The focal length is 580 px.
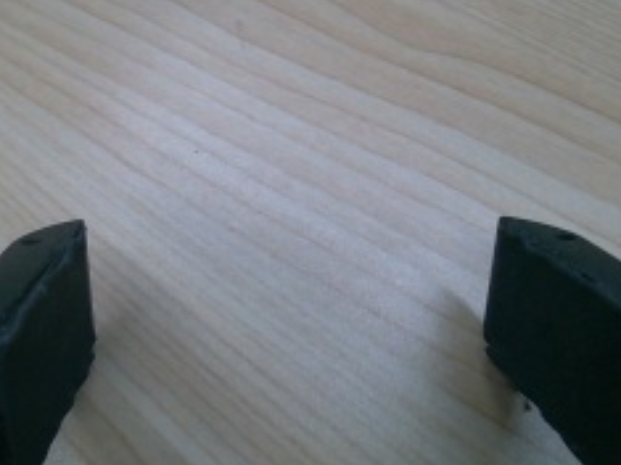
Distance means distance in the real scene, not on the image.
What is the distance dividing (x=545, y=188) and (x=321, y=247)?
0.162ft

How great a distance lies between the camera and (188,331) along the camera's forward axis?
103mm

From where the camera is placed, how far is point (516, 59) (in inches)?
5.63

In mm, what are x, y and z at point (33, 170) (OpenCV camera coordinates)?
(-59, -13, 115)

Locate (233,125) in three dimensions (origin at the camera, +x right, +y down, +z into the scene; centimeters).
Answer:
(-1.7, -2.4, 12.6)

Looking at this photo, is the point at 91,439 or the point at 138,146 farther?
the point at 138,146

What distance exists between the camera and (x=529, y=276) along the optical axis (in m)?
0.083

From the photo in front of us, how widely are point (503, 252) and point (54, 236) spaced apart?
65mm

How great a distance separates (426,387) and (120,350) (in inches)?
2.13

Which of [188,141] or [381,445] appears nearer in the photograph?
[381,445]

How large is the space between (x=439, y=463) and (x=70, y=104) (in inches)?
4.10

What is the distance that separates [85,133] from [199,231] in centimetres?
3.6

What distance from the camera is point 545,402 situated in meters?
0.081

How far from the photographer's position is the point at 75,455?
0.091 meters

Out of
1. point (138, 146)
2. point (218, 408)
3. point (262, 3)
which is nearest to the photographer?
point (218, 408)

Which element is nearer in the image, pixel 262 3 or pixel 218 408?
pixel 218 408

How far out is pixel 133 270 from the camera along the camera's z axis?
10.7 centimetres

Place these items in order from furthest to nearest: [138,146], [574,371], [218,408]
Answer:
[138,146]
[218,408]
[574,371]

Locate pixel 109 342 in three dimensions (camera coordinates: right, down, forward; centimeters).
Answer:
(-3.6, 2.0, 10.1)

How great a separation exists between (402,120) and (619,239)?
4.9cm

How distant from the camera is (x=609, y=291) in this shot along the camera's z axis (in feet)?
0.231

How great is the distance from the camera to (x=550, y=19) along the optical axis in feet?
0.495

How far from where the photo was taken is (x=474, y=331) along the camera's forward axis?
10.9 centimetres
